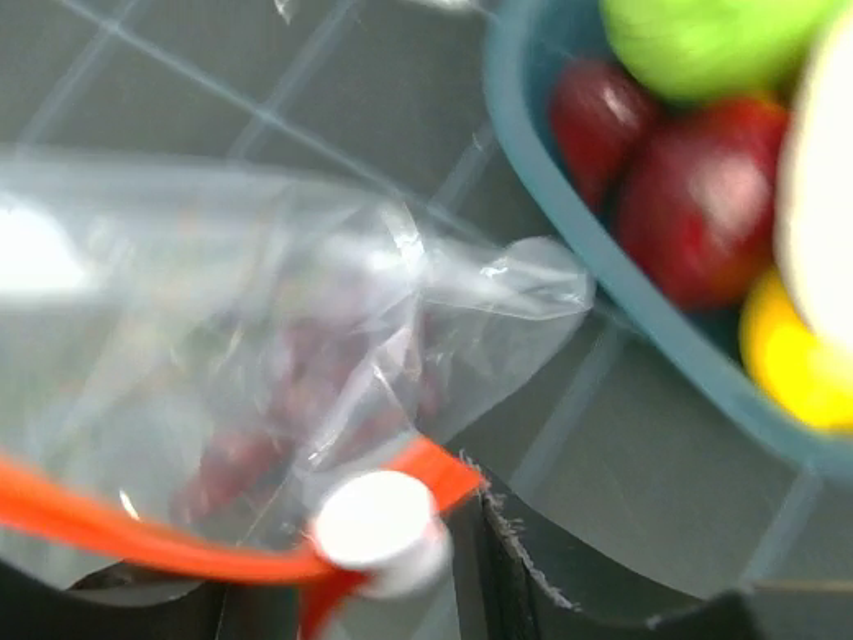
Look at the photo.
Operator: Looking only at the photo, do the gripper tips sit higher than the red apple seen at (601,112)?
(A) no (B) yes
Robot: A
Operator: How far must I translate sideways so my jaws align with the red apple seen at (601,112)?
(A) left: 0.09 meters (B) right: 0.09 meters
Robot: B
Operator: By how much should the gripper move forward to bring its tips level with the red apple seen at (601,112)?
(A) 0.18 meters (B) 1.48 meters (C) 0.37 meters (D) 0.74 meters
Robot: A
